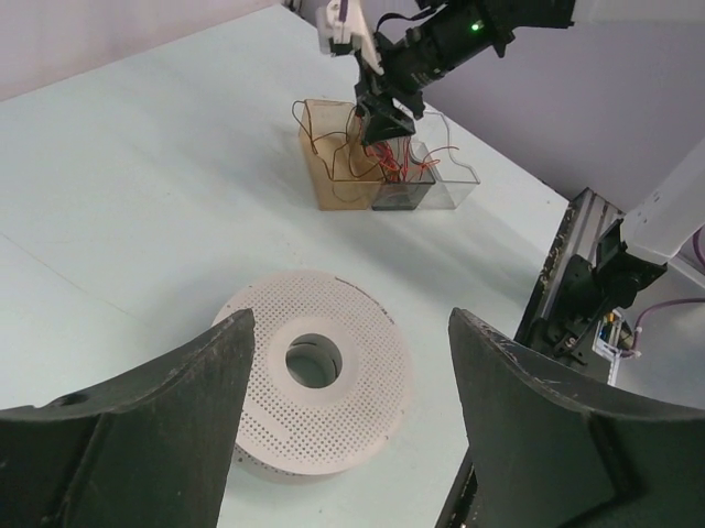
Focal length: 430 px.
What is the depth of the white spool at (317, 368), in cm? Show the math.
Actual span ~ 19.5 cm
Edge pixels: (299, 272), (337, 472)
Span in the image = sqrt((337 - 299)**2 + (472 - 272)**2) = 204 px
Distance from the camera = focal length * actual span / span in the image = 430 * 19.5 / 204 = 41.1 cm
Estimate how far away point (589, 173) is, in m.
0.830
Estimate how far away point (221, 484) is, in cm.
11.5
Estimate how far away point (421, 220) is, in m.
0.653
